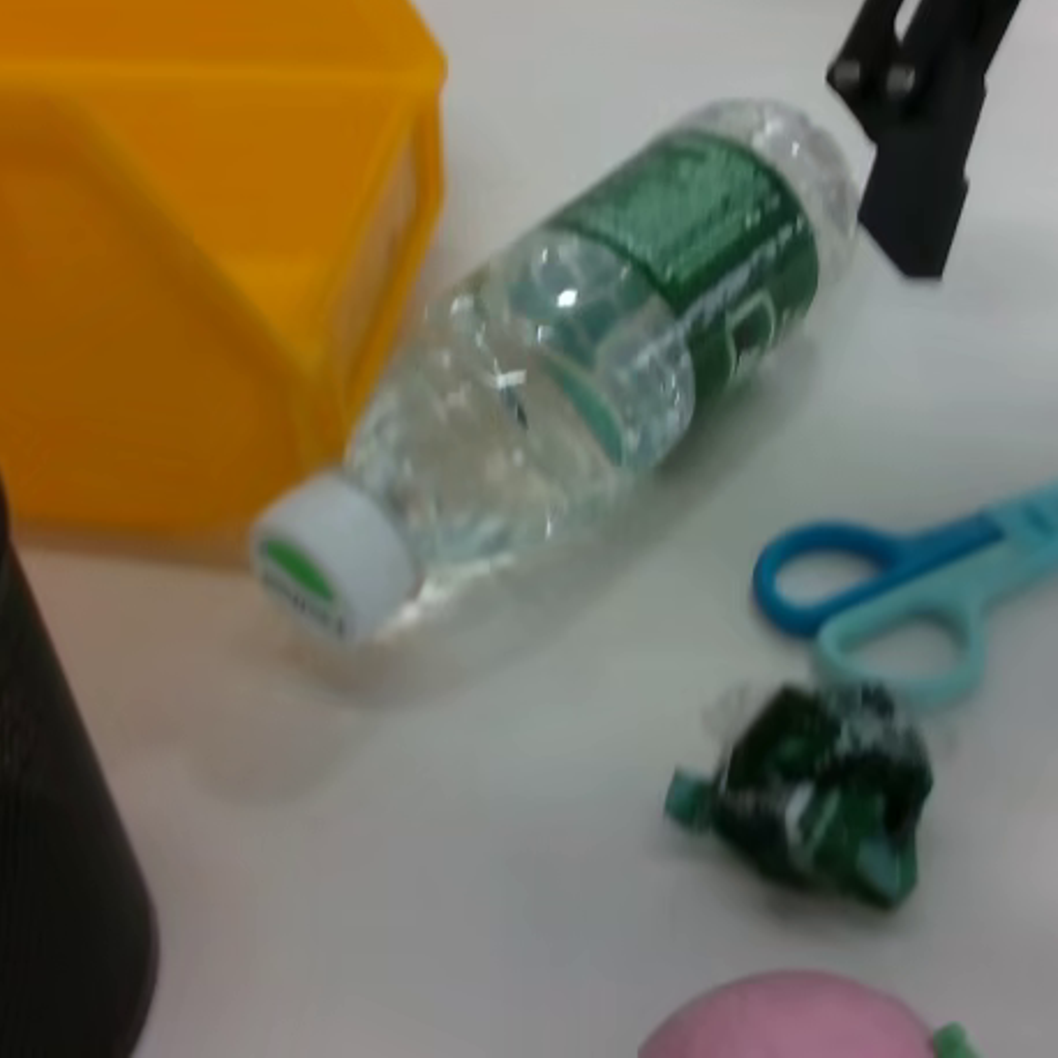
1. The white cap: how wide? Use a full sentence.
A gripper closing on the white cap needs an opening of about 3.2 centimeters.
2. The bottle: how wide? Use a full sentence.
A gripper closing on the bottle needs an opening of about 5.9 centimeters.
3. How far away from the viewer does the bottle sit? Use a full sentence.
The estimated depth of the bottle from the camera is 29.7 centimeters.
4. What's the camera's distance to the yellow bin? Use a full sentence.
From where the picture was taken, the yellow bin is about 26.1 centimeters away.
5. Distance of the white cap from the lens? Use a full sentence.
In this image, the depth of the white cap is roughly 26.9 centimeters.
